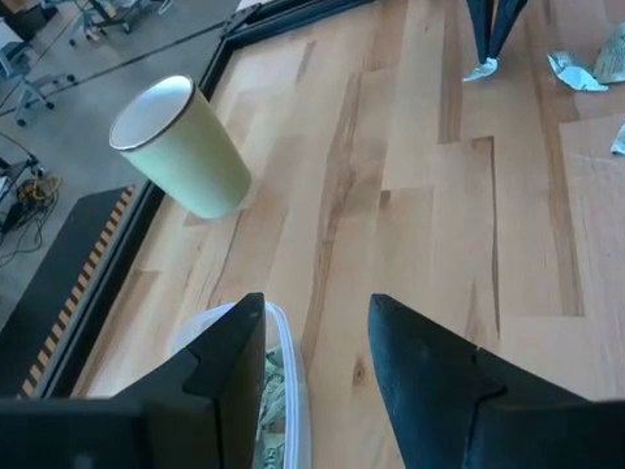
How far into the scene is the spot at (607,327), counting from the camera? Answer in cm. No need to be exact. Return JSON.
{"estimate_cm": 24}
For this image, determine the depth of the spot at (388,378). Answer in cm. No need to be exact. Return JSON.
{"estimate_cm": 9}
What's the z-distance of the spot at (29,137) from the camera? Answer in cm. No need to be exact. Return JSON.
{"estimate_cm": 344}
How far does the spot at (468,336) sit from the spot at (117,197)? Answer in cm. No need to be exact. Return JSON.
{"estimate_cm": 232}
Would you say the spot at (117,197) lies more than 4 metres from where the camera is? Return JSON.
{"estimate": false}
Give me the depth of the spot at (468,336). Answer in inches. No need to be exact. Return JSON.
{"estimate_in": 10}
